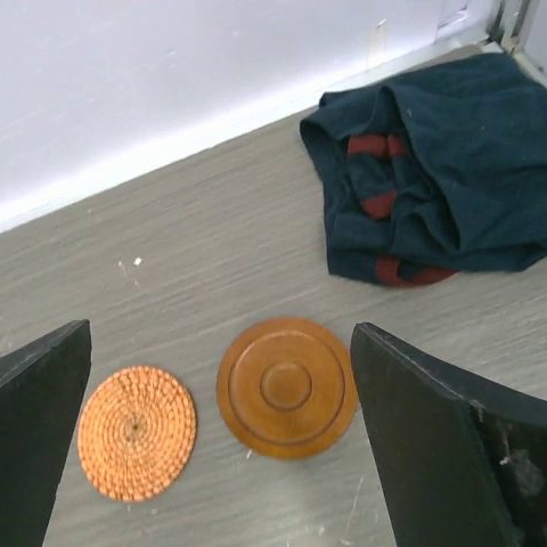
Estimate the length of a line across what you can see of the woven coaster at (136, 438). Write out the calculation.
Actual size ≈ 10.5 cm
Opposite edges: (106, 493), (166, 373)
Size in the image = √((166 - 106)² + (493 - 373)²) = 134 px
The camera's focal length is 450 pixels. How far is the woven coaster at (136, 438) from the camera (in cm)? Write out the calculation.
Depth = focal length · actual size / size in the image = 450 · 10.5 / 134 = 35.3 cm
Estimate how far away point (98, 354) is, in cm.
41.4
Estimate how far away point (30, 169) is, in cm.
48.3
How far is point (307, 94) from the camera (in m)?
0.48
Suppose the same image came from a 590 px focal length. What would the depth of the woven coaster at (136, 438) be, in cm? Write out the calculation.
Depth = focal length · actual size / size in the image = 590 · 10.5 / 134 = 46.2 cm
